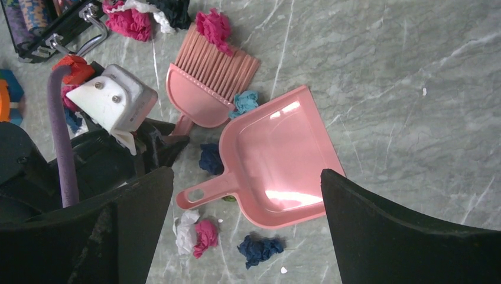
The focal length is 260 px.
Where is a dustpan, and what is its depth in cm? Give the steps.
Pixel: (277, 152)
Opposite edges: (180, 207), (331, 142)
Size in the image = sqrt((331 - 180)^2 + (207 - 142)^2) = 164 px
Real size: about 20.3 cm
Distance from the camera = focal length * real size / size in the image = 260 * 20.3 / 164 = 32.2 cm
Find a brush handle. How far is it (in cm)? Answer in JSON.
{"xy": [185, 123], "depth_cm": 36.8}
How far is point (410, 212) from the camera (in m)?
0.084
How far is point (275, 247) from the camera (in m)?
0.321
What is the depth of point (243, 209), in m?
0.306
